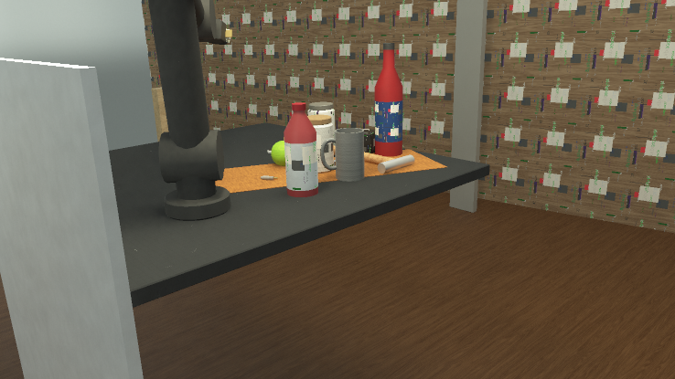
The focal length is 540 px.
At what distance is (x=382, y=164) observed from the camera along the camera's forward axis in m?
1.307

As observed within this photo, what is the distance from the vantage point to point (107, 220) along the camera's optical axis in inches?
27.96

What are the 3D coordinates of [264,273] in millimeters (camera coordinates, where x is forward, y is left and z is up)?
(2841, 387, -447)

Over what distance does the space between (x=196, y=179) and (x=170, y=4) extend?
12.88 inches

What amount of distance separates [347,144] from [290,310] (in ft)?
4.684

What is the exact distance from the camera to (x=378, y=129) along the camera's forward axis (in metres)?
1.468

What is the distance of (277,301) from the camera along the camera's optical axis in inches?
100.41

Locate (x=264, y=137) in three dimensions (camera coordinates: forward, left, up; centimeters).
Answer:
(178.1, 24.3, 17.4)

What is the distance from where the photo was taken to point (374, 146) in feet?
5.012

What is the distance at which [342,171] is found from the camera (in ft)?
4.122

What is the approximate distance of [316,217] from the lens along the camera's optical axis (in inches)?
40.76

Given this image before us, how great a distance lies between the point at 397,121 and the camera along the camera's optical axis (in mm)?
1452

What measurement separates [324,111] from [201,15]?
475 millimetres

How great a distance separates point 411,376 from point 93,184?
1.589m

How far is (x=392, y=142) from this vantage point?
1464mm

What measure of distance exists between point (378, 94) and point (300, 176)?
418mm

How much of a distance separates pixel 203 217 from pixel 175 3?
0.397 m

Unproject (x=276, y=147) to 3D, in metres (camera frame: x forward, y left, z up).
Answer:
(1.379, 0.157, 0.109)
